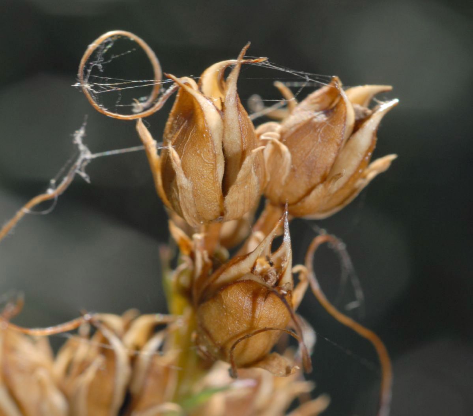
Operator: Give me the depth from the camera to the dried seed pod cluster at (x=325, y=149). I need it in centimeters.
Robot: 5.5 centimeters
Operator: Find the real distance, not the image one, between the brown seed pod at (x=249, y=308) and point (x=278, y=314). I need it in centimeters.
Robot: 0.2 centimeters
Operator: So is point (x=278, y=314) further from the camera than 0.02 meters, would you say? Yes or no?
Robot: yes
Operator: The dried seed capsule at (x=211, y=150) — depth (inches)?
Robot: 2.0 inches
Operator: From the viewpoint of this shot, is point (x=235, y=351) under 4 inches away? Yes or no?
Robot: yes
